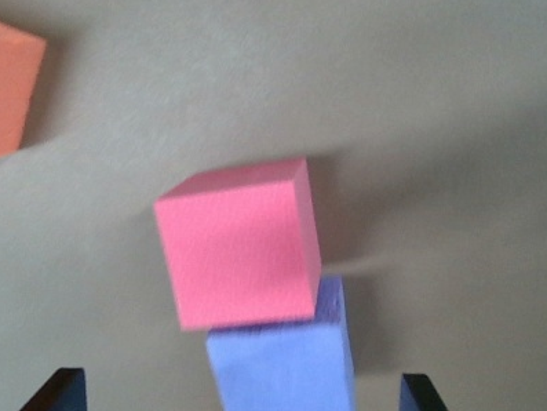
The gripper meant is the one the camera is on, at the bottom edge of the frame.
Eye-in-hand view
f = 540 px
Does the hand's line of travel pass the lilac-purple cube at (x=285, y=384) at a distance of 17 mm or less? Nope.
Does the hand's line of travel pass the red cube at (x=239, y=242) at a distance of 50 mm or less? Yep.
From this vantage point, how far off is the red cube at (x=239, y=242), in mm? Roughly 225 mm.
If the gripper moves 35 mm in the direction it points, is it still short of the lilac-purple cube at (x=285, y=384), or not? Yep.
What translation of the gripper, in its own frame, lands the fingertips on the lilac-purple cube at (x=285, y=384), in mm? Right 14 mm, down 28 mm, forward 74 mm.
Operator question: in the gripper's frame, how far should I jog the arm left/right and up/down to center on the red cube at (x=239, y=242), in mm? Left 6 mm, up 39 mm.
